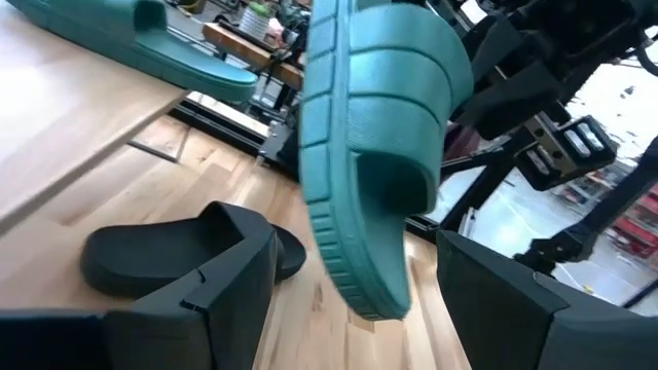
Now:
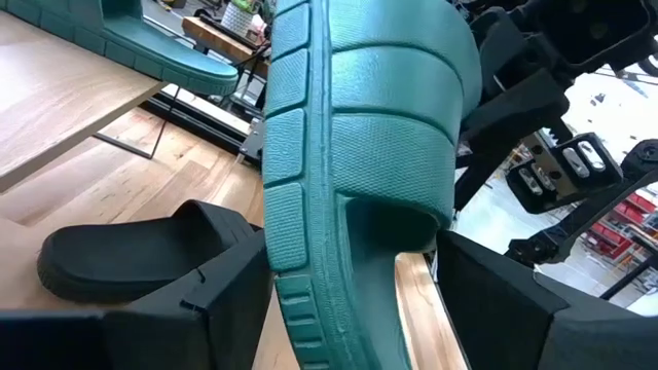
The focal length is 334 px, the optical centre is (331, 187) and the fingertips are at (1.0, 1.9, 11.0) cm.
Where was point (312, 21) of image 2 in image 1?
[337, 32]
